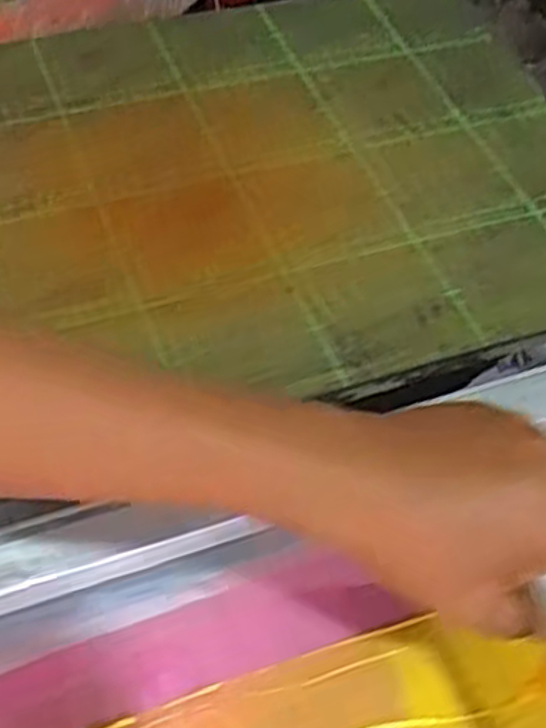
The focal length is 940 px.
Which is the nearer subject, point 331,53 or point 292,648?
point 292,648

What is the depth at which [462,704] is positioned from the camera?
1.599 feet

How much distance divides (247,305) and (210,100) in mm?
210

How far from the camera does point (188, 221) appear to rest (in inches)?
26.02

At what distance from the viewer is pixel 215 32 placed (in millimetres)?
762

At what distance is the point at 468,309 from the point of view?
634mm

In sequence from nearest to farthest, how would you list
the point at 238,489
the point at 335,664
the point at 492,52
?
the point at 238,489, the point at 335,664, the point at 492,52

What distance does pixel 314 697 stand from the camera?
485 mm

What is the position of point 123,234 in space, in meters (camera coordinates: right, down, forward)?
(-0.103, -0.089, 0.639)

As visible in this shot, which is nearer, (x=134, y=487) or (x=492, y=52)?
(x=134, y=487)

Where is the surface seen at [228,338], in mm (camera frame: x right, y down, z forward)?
(-28, -17, 595)

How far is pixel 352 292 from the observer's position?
632 mm

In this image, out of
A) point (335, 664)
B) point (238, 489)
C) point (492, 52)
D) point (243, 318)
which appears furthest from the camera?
point (492, 52)

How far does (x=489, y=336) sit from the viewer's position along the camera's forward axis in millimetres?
626

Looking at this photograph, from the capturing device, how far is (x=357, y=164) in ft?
2.314

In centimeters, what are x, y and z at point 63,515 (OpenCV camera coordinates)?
(-11.0, 7.8, 49.5)

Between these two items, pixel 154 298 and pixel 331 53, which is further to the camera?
pixel 331 53

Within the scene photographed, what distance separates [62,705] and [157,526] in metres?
0.096

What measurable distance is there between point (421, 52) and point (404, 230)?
20.7 cm

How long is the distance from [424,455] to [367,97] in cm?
47.3

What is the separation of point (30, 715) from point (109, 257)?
28.6 cm

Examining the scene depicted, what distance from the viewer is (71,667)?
0.476m

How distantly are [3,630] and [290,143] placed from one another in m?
0.402
